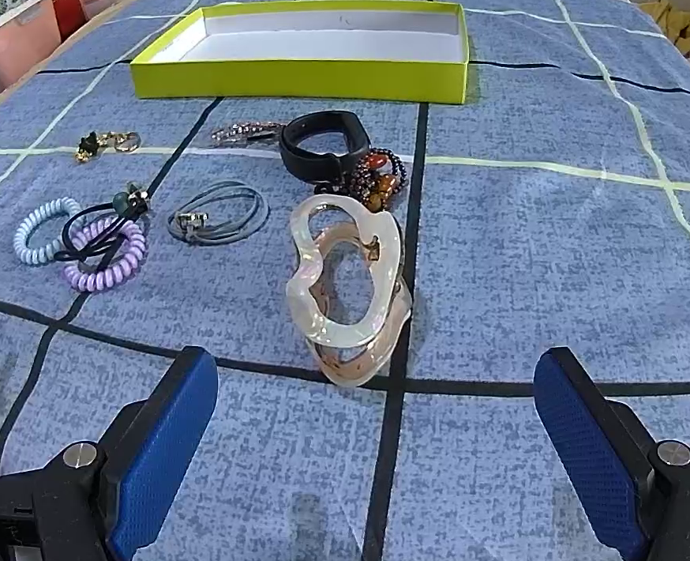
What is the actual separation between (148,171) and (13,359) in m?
0.156

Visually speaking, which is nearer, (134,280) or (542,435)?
(542,435)

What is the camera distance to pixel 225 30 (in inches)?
18.03

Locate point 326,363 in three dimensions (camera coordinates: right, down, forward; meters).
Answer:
(-0.007, 0.032, 0.185)

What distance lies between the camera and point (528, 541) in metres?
0.144

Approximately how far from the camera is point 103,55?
0.466 meters

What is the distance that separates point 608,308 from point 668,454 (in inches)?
6.19

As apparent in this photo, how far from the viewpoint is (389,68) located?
1.049 ft

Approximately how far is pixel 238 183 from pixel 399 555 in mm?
220

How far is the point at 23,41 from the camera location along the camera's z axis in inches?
45.78

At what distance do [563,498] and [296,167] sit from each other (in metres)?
0.222

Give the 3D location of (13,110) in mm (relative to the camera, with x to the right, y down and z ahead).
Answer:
(-352, -165, 399)

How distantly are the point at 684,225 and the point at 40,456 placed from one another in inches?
14.01

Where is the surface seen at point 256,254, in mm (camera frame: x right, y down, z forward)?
(-45, -13, 245)

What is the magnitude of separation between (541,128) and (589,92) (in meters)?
0.084

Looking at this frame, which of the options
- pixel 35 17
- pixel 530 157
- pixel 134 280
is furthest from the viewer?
pixel 35 17

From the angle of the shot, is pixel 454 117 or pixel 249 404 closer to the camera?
pixel 249 404

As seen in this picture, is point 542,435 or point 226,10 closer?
point 542,435

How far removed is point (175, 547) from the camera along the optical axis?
0.489ft

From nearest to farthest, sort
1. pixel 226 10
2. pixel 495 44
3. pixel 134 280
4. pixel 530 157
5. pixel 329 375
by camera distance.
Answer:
pixel 329 375 → pixel 134 280 → pixel 530 157 → pixel 495 44 → pixel 226 10

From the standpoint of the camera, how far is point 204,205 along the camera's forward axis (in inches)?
10.77

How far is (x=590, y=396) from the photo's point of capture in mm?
86

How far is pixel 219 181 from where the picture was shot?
11.31 inches
